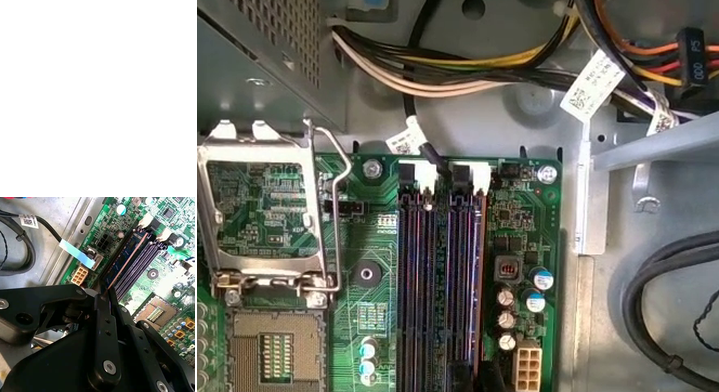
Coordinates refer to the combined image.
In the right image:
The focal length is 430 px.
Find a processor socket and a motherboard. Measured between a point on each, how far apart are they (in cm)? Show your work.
Processor socket: pixel (272, 356), depth ≈ 18.1 cm
Motherboard: pixel (525, 209), depth ≈ 17.9 cm
Difference in the image plane ≈ 12.4 cm
Depth difference = 18.1 - 17.9 = 0.2 cm
Distance = sqrt(difference in the image plane^2 + depth difference^2) = sqrt(12.4^2 + 0.2^2) = 12.4 cm
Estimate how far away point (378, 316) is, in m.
0.18
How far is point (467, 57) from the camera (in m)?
0.18
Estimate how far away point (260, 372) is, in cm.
17.9
